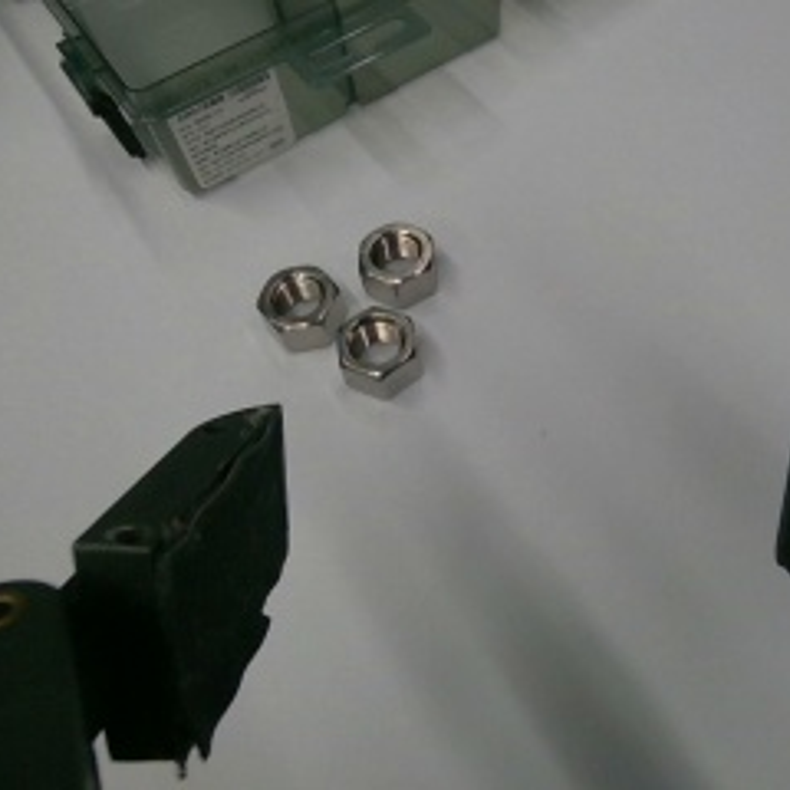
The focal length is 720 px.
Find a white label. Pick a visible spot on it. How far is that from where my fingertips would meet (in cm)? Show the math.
Where the fingertips would meet: at (519, 436), depth ≈ 11.2 cm
White label: at (235, 130), depth ≈ 22.1 cm
Ahead = object depth − fingertip depth = 22.1 − 11.2 = 10.9 cm
Right of the fingertips ≈ -7.9 cm
Down from the fingertips ≈ -8.9 cm
Straight-line distance = √(ahead² + right² + down²) = √(10.9² + (-7.9)² + (-8.9)²) = 16.1 cm
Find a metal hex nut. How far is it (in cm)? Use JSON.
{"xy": [399, 264], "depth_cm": 21.6}
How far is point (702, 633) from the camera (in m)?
0.163
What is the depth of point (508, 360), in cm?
19.9
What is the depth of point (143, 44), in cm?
23.0
